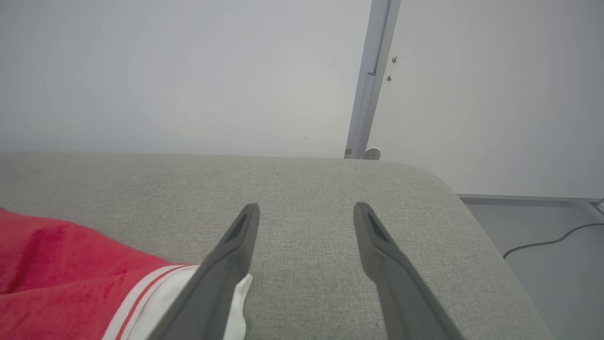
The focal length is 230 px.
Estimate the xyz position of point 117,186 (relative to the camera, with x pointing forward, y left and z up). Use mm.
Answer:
(307, 248, -24)

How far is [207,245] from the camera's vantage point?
0.798 feet

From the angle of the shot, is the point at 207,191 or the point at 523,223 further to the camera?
the point at 523,223

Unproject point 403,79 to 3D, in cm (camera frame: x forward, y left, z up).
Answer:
(54.9, -24.1, 21.2)

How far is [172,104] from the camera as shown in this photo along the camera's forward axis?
49.4 centimetres

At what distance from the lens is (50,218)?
255 millimetres

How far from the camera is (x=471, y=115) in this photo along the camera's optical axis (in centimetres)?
60.4

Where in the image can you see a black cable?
[542, 243]

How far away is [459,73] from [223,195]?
59.0 cm

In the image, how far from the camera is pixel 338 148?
585 millimetres

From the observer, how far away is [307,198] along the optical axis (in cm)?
31.4

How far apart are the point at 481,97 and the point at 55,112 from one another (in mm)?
997

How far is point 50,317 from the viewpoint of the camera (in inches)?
6.47

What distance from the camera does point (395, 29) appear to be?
0.480m

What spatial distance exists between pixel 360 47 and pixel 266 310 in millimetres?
452

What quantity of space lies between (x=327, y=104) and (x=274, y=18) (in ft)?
0.633

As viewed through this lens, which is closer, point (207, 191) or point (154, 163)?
point (207, 191)

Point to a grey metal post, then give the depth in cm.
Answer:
(373, 80), 54.7 cm

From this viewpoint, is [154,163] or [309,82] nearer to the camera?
[154,163]
